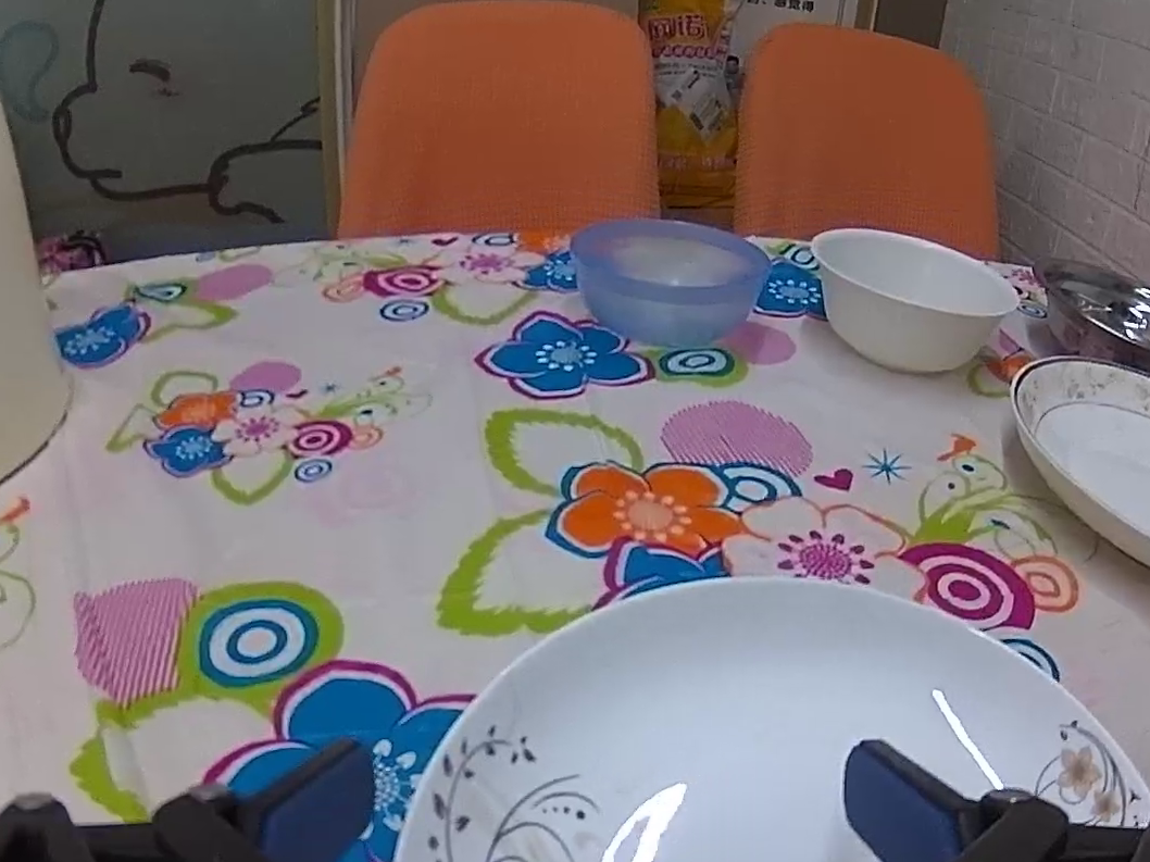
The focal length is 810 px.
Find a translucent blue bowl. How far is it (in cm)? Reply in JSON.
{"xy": [667, 289], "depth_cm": 34.3}
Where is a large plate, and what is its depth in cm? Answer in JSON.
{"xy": [632, 804], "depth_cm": 17.8}
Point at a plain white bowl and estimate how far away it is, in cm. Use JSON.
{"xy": [910, 328], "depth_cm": 36.2}
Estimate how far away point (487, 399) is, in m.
0.342
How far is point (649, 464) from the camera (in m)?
0.313
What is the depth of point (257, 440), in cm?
30.9
